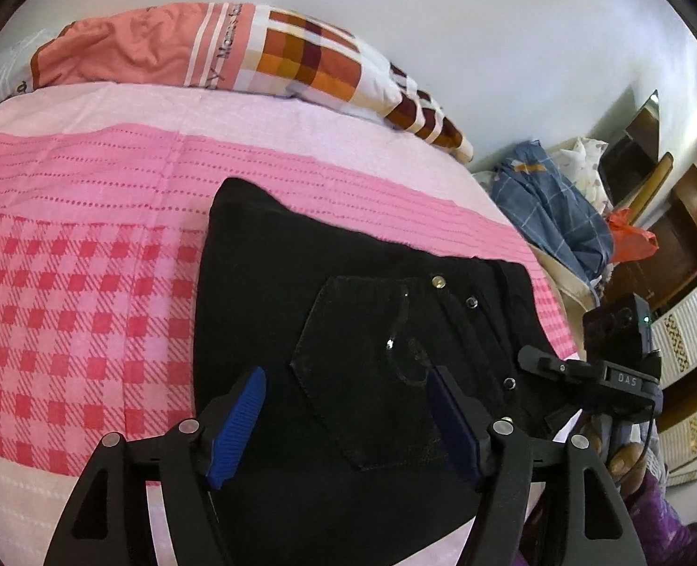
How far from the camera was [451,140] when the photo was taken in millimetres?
575

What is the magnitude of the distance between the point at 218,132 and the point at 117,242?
0.18 m

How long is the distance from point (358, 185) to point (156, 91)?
306 millimetres

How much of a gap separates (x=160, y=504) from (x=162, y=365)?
3.06 inches

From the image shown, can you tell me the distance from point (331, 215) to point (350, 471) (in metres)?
0.21

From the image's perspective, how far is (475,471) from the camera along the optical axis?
0.06m

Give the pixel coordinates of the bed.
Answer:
[76, 313]

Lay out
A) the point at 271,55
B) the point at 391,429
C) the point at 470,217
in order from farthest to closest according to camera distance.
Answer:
the point at 470,217 → the point at 271,55 → the point at 391,429

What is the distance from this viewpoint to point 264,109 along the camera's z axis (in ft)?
1.09

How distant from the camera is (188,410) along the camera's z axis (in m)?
0.12

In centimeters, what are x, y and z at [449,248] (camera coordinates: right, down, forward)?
(12.6, -4.4, 34.5)

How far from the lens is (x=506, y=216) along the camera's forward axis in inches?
28.34

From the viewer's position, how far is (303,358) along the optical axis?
0.497 feet

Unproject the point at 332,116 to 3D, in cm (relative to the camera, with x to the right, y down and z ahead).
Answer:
(-2.5, -27.5, 41.8)

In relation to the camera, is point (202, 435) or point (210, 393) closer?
point (202, 435)

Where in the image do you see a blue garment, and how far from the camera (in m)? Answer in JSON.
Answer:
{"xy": [550, 219], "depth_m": 0.705}

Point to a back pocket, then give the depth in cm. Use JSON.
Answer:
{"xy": [372, 374], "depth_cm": 16.3}

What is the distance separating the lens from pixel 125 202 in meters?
0.16

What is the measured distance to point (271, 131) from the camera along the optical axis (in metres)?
0.31
